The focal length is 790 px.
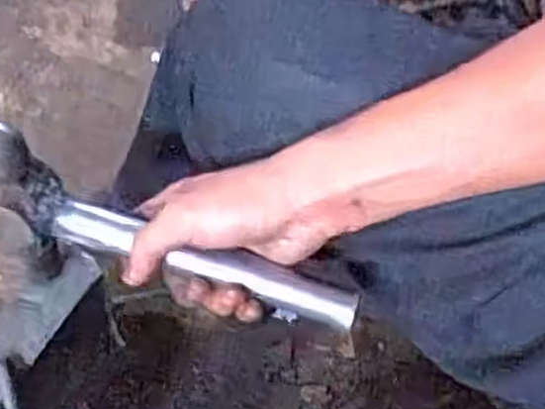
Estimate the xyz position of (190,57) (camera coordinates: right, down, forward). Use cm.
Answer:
(-11.4, -20.3, 109.6)

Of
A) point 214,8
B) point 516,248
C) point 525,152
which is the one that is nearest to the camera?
point 525,152

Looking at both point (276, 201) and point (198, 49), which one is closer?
point (276, 201)

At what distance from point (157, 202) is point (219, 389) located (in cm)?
44.4

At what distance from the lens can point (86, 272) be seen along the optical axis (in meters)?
0.548

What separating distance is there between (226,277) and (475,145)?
165 millimetres

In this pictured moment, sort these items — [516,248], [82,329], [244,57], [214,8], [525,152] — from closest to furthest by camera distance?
[525,152], [516,248], [82,329], [244,57], [214,8]

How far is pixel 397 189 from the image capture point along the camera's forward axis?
1.412 feet

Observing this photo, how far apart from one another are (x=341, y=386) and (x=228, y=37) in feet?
1.646

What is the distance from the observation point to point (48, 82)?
1092 mm

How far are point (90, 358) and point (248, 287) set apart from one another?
0.445 metres

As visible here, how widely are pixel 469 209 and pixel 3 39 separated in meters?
0.876

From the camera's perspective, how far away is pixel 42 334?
0.537m

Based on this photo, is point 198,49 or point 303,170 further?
point 198,49

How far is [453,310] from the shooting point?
19.46 inches

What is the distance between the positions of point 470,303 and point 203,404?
0.469 metres

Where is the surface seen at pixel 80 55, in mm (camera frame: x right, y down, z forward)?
(-275, -212, 1122)

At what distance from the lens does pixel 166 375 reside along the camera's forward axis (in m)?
0.875

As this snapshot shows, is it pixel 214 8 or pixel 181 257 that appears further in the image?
pixel 214 8

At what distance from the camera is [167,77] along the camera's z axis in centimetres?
107.6

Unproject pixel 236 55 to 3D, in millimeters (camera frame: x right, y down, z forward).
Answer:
(-48, -199, 1062)

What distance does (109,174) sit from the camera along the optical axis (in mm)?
1021

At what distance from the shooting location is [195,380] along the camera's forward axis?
880 mm
